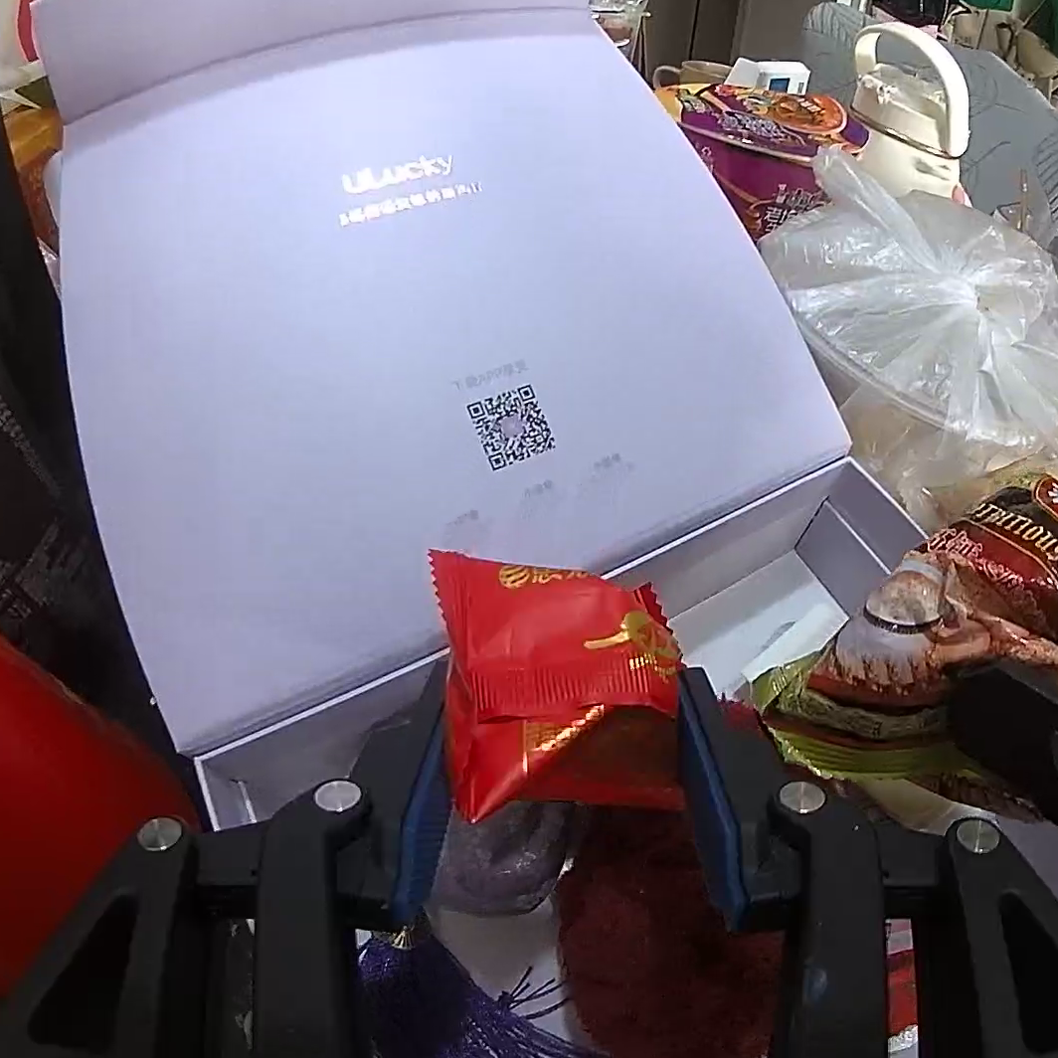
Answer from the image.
### How much distance separates the camera from the snack wrapper at <563, 663>? Give it in cm. Answer in JSON.
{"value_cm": 9.5}

### What does the snack wrapper at <563, 663> measure across? Give it in cm. Answer in JSON.
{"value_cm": 3.9}

